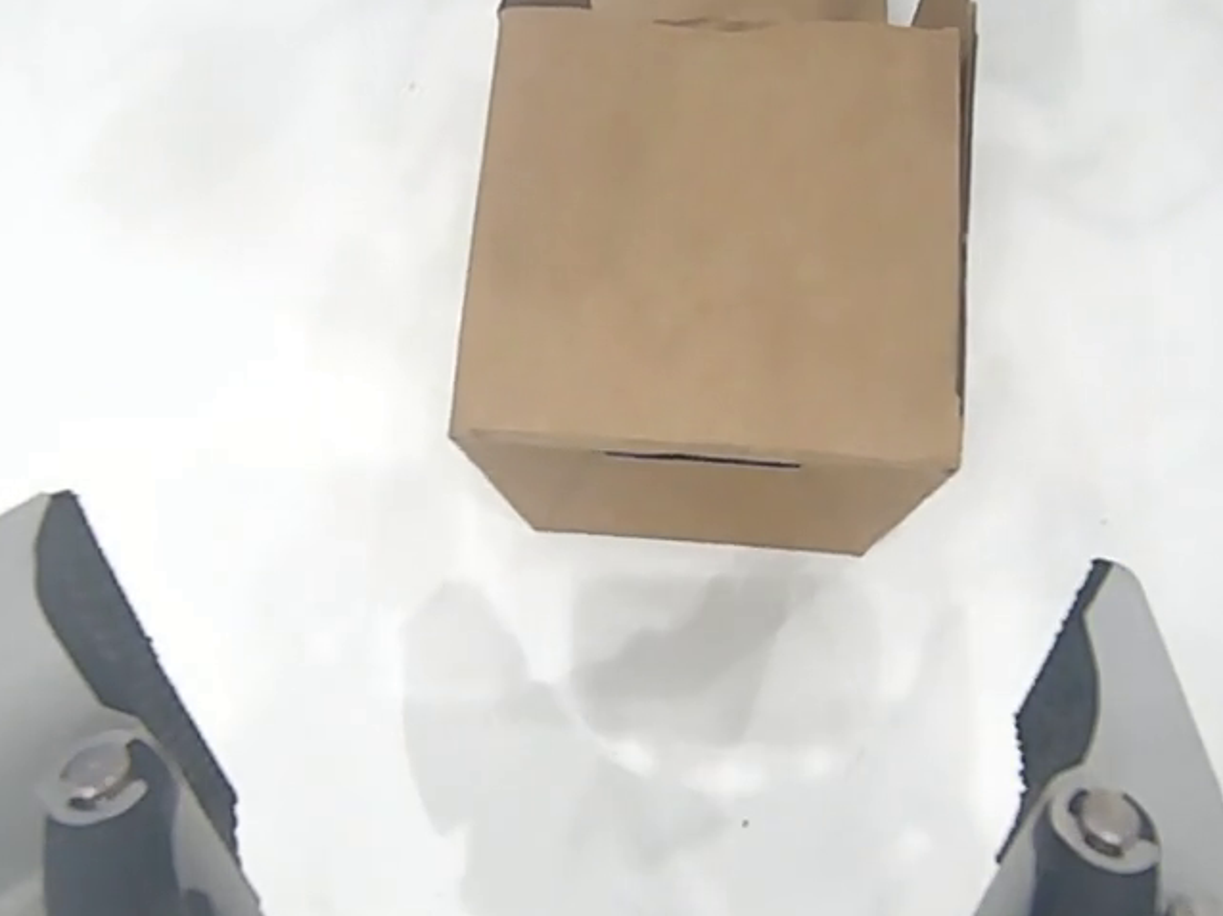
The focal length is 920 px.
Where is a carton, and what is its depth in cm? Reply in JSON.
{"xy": [717, 261], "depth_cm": 14.9}
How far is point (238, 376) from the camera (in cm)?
23.7
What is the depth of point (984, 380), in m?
0.225
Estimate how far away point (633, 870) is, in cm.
20.6
